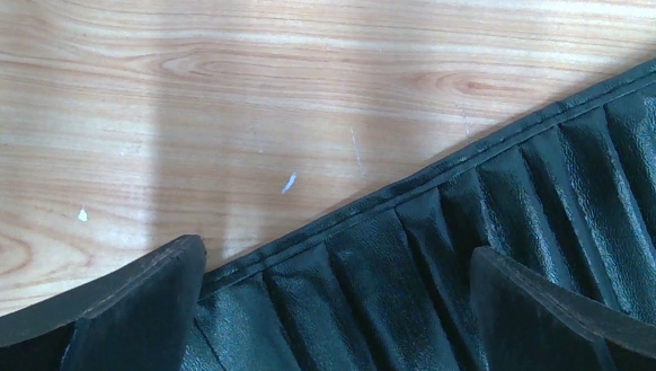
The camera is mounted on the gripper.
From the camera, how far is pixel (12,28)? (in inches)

About 5.7 inches.

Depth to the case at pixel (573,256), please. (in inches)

It's about 5.9 inches away.

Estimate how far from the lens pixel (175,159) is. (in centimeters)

Estimated at 15.0 centimeters.

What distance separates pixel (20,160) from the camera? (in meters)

I'd say 0.148 meters.

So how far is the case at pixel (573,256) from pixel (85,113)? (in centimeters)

~15.6 centimeters

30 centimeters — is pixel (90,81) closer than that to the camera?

Yes

